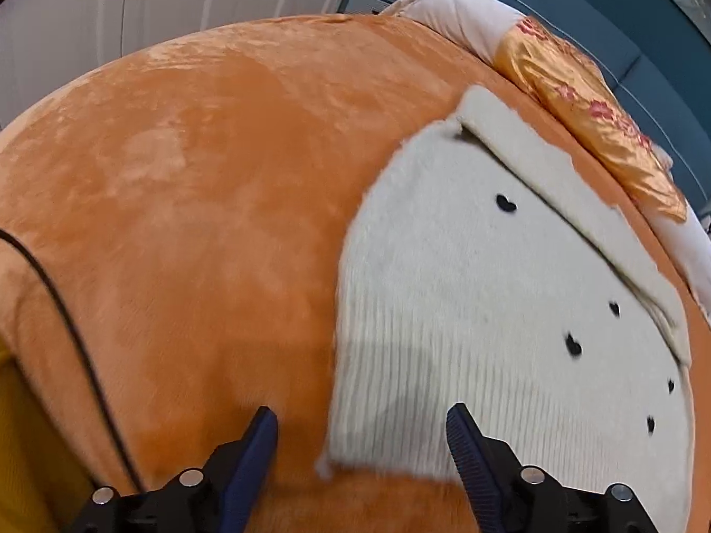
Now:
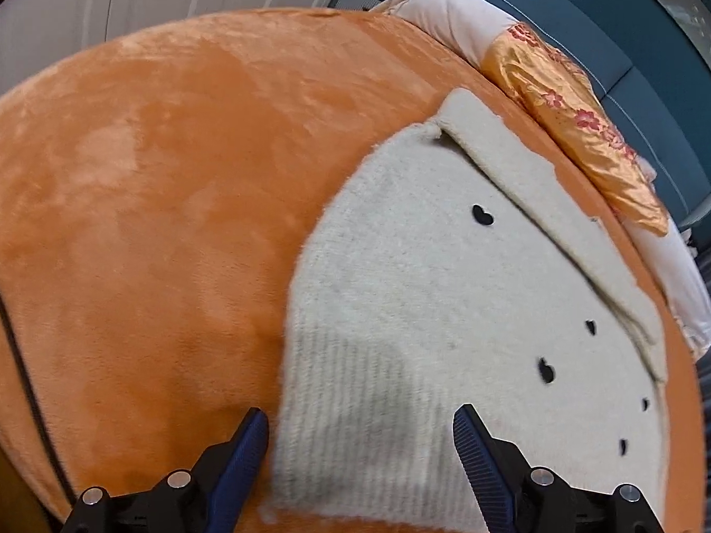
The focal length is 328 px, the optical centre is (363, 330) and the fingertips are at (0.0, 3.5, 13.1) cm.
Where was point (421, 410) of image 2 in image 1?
[461, 375]
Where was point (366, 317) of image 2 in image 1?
[407, 290]
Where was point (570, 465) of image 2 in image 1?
[601, 438]
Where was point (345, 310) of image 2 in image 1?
[389, 283]
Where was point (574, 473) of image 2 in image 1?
[604, 446]
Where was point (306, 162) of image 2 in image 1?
[340, 157]
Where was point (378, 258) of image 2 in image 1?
[414, 241]
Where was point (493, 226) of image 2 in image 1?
[516, 213]
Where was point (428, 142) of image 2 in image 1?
[451, 137]
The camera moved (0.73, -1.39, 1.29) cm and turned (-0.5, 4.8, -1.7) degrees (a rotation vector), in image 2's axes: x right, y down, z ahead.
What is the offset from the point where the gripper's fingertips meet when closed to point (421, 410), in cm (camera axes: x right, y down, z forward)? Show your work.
Match in image 1: (461, 375)
Lens distortion: small
With the camera's turn undone = (461, 375) rotated by (0.5, -4.8, 1.7) degrees = (430, 374)
Shift in y = 374 - 410 = -36 px
Pixels from centre = 374 - 330 = 44 px
Depth = (focal length × move down - pixels from centre × move ahead) / shift = (328 × (-1.39) - 44 × 1.29) / (-36) = (-455.92 - 56.76) / (-36) = -512.68 / (-36) = 14.2 cm
Right of the camera ≈ 2.6 cm
Down from the camera ≈ 3.6 cm
Offset = (right, down, depth) - fingertips = (2.6, 3.6, 14.2) - (0.0, 3.5, 13.1) = (2.6, 0.1, 1.1) cm
Between the fingers? maybe
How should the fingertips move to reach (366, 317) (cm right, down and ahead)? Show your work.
Match in image 1: (407, 290)
Lens distortion: small
With the camera's turn undone = (407, 290) rotated by (0.5, -4.8, 1.7) degrees = (381, 288)
Shift in y = 288 - 317 = -29 px
Pixels from centre = 288 - 330 = -42 px
Depth = (focal length × move down - pixels from centre × move ahead) / shift = (328 × (-1.39) - (-42) × 1.29) / (-29) = (-455.92 - (-54.18)) / (-29) = -401.74 / (-29) = 13.9 cm
Right of the camera = (x - centre x) × depth / focal length = (366 - 363) × 13.9 / 328 = 0.1 cm
Down from the camera = (y - centre y) × depth / focal length = (317 - 330) × 13.9 / 328 = -0.6 cm
Offset = (right, down, depth) - fingertips = (0.1, -0.6, 13.9) - (0.0, 3.5, 13.1) = (0.1, -4.1, 0.8) cm
Between the fingers? no
